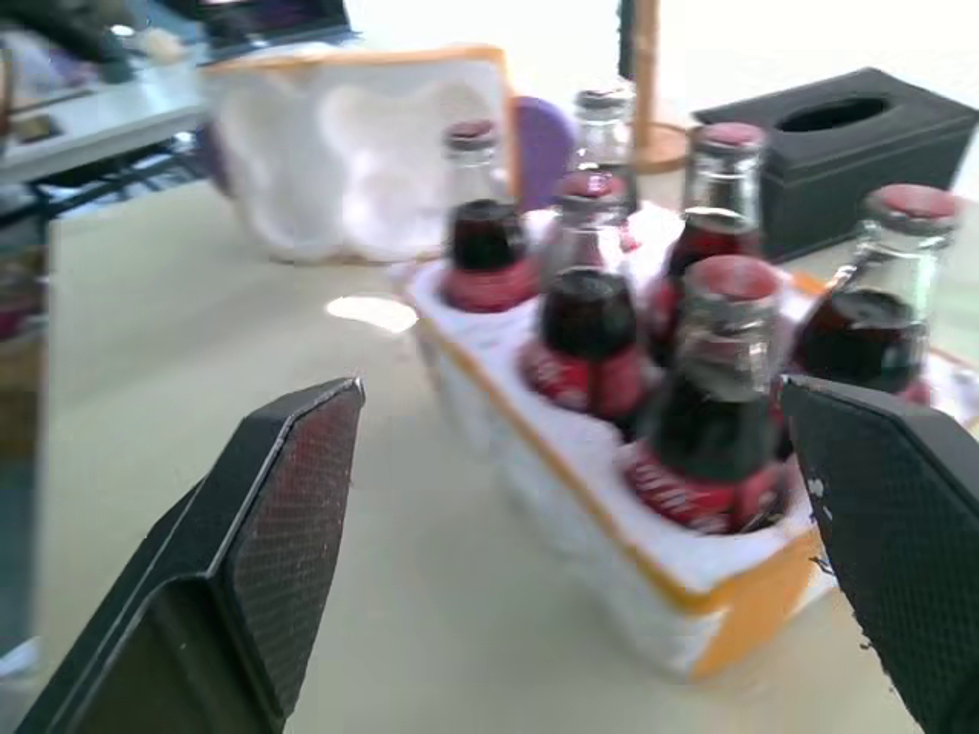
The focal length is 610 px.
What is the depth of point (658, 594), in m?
0.208
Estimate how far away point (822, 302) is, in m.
0.231
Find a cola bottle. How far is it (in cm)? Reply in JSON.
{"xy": [586, 236], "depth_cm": 24.1}
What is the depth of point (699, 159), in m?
0.266
